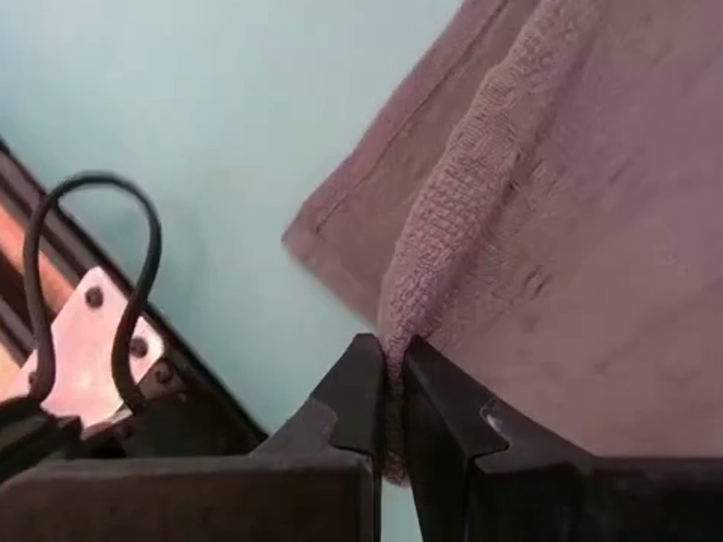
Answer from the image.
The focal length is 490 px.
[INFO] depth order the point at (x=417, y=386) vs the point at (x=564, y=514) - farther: The point at (x=417, y=386)
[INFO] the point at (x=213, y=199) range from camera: 229 millimetres
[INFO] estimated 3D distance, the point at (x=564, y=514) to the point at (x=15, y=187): 256 millimetres
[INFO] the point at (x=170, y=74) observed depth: 229 millimetres
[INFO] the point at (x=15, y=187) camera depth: 217 millimetres
